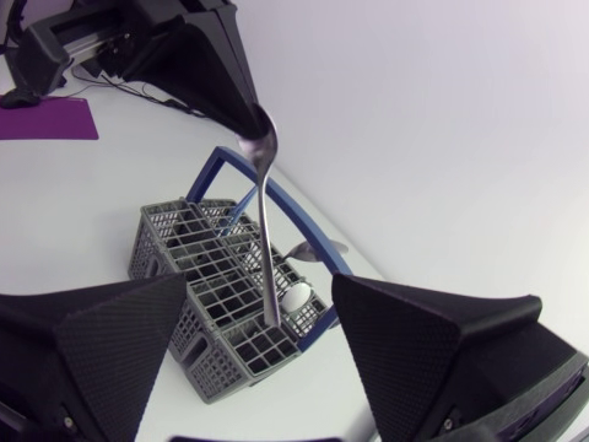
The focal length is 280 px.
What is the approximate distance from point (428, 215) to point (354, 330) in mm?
669

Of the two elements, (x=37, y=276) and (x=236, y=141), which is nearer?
(x=37, y=276)

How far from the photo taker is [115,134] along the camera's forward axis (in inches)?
21.65

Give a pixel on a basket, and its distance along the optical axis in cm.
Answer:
[225, 289], 27.0 cm

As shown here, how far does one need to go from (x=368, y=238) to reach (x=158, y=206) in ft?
1.997

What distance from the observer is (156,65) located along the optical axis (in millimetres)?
112

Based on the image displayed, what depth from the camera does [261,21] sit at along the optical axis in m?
0.875

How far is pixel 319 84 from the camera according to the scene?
0.793 m

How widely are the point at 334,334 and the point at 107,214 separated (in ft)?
1.456

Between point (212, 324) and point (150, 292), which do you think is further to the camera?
point (212, 324)

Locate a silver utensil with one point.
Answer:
(264, 228)

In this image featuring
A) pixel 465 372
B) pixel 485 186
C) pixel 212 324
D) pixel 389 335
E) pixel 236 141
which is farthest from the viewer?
pixel 236 141

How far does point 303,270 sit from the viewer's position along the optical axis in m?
0.570

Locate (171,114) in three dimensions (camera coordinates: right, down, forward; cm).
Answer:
(-40.0, -35.0, 80.6)

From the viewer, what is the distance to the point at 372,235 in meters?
0.767

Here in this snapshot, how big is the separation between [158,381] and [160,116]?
0.770m

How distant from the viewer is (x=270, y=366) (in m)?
0.223

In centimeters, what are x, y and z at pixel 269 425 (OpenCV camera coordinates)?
(-2.3, 25.6, 28.0)

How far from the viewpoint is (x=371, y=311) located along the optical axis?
80 mm
